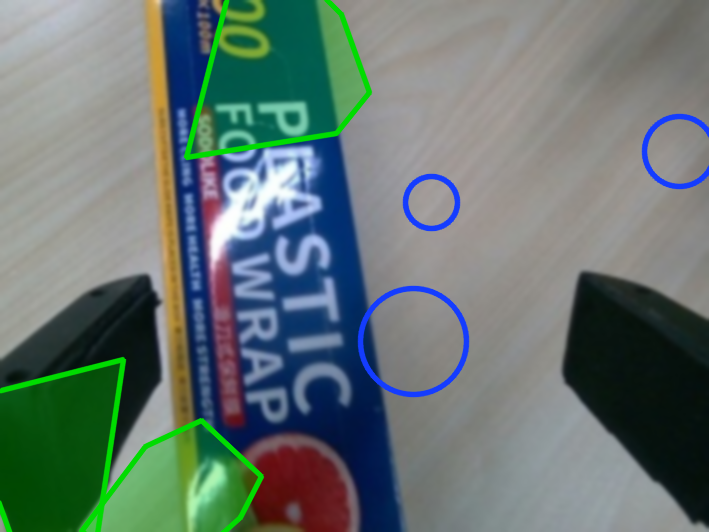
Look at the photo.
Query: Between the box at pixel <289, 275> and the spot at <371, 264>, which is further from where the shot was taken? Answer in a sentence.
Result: Seen from the camera, of the spot at <371, 264> and the box at pixel <289, 275> the further one is the spot at <371, 264>.
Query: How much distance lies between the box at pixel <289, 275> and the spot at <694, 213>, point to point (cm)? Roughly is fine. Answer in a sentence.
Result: A straight line from the box at pixel <289, 275> to the spot at <694, 213> would be 19 cm long.
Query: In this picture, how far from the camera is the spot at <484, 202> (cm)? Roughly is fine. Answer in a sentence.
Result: Seen from the camera, the spot at <484, 202> lies at a depth of 20 cm.
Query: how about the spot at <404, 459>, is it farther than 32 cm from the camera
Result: No
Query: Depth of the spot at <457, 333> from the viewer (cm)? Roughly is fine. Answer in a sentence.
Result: The z-distance from the camera to the spot at <457, 333> is 18 cm.
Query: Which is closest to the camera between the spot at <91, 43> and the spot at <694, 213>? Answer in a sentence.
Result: Between the spot at <91, 43> and the spot at <694, 213>, the one that comes first in depth is the spot at <91, 43>.
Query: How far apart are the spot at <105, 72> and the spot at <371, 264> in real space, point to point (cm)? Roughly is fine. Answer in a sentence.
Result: The direct distance between the spot at <105, 72> and the spot at <371, 264> works out to 13 cm.
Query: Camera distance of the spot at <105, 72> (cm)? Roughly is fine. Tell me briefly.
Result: The spot at <105, 72> is at a depth of 18 cm.
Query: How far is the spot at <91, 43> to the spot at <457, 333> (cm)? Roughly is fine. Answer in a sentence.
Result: As the crow flies, the spot at <91, 43> to the spot at <457, 333> is 18 cm.
